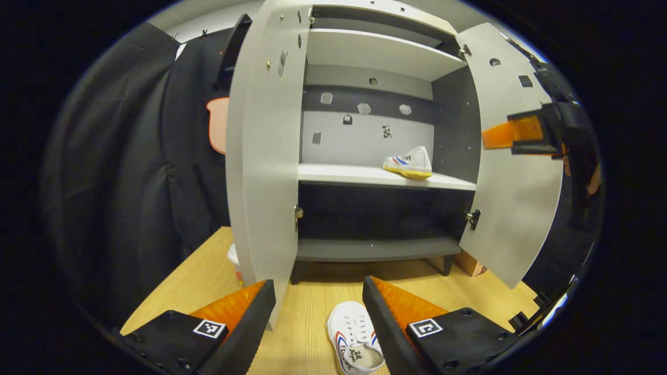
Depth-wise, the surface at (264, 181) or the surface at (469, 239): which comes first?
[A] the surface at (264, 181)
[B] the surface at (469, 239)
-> A
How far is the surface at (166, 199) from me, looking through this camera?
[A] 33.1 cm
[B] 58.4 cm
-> B
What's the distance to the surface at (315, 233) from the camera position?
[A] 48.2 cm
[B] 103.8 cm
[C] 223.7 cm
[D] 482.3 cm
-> A
